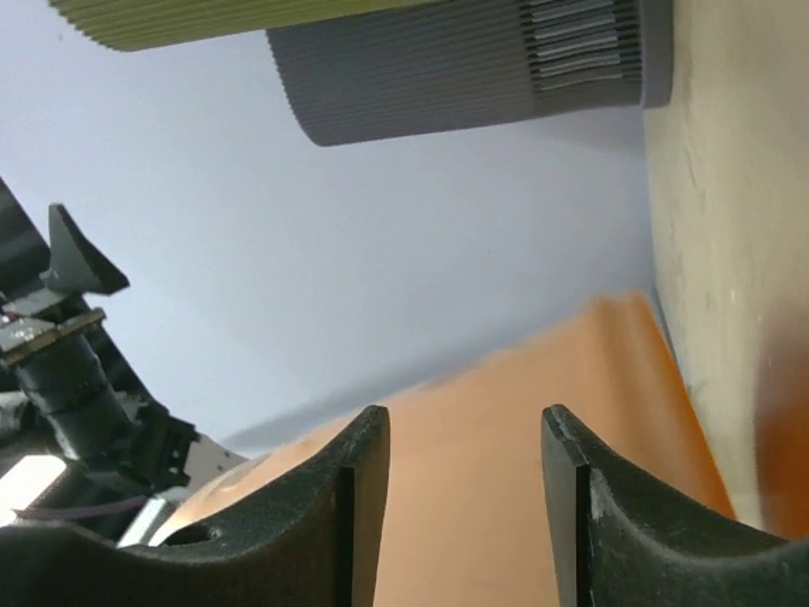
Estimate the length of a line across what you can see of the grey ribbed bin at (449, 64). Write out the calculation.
Actual span ≈ 27.8 cm
Opposite edges: (285, 87), (641, 38)
Span in the image = √((641 - 285)² + (87 - 38)²) = 359 px
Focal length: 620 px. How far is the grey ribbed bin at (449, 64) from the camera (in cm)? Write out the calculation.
Depth = focal length × actual span / span in the image = 620 × 27.8 / 359 = 48.0 cm
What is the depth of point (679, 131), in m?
0.46
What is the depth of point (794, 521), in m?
0.29
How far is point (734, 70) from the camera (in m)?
0.28
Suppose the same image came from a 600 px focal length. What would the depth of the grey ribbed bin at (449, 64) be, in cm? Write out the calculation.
Depth = focal length × actual span / span in the image = 600 × 27.8 / 359 = 46.5 cm
